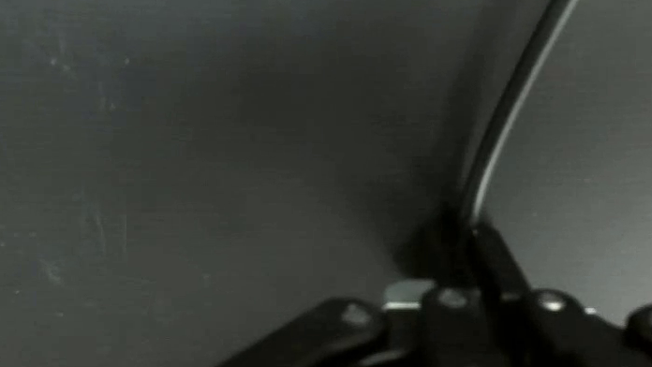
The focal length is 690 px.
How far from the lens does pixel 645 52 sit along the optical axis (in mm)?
153

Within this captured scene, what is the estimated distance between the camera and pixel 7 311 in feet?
0.597

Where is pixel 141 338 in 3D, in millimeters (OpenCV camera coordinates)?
(-50, 42, 186)

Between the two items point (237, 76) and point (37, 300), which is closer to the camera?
point (237, 76)

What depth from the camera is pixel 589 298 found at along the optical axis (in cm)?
18.2

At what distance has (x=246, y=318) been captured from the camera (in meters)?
0.184

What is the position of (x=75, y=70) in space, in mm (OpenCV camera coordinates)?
(-55, -25, 153)

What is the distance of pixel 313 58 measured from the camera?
152 mm

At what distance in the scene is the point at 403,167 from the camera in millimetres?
164

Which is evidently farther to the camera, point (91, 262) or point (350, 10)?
point (91, 262)

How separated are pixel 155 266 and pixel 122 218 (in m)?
0.015

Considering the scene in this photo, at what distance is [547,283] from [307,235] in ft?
0.213

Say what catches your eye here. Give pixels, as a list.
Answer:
- cable (533, 58)

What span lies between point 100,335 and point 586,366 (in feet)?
0.433

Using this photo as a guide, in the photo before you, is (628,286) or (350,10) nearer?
(350,10)

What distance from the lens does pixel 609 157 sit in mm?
164

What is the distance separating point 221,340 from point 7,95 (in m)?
0.082

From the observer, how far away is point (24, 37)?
0.150m
